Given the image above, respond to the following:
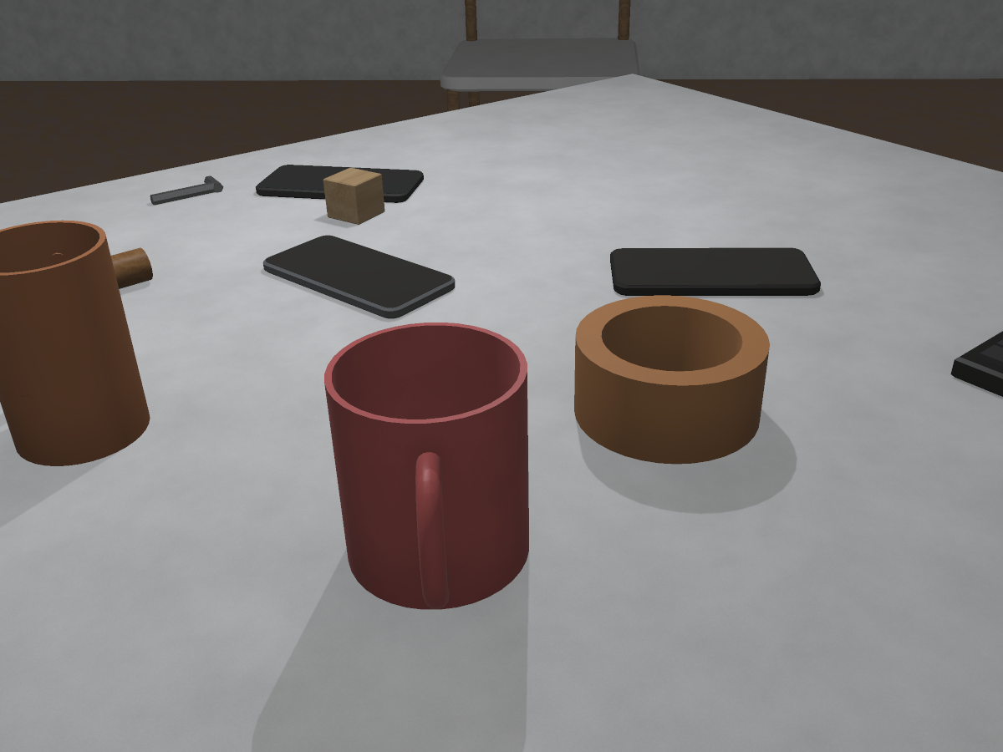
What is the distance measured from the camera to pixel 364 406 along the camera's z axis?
44.6 cm

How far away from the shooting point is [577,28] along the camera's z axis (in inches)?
152.34

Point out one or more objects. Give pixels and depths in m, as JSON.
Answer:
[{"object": "mug", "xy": [65, 346], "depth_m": 0.490}]

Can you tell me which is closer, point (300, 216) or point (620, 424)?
point (620, 424)

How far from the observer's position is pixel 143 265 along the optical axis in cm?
70.9

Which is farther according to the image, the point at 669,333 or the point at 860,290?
the point at 860,290

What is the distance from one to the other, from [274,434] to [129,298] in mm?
230

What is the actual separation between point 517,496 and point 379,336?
95mm

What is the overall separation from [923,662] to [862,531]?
81 millimetres

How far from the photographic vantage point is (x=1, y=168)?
10.267 feet

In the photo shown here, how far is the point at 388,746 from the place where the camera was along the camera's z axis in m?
0.36

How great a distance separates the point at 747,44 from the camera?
3.84 m

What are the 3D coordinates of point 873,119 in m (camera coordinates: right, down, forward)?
(1.293, -0.889, 3.372)

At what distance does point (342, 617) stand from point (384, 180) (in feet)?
1.80

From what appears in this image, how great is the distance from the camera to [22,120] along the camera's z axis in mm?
3623

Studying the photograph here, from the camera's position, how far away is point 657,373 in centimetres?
49.6

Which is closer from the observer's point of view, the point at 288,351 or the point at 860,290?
the point at 288,351

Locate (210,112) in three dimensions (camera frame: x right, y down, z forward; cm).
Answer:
(-109.9, -99.5, 366.4)
